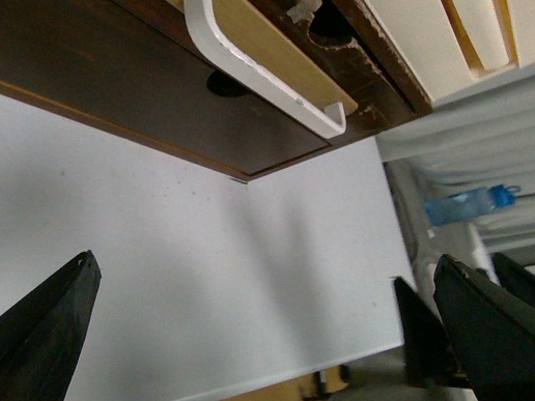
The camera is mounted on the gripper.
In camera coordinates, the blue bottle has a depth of 929 millimeters.
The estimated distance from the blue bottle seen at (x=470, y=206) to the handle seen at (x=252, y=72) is 905 millimeters.
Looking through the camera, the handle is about 221 millimeters away.
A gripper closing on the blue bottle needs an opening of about 62 millimeters.
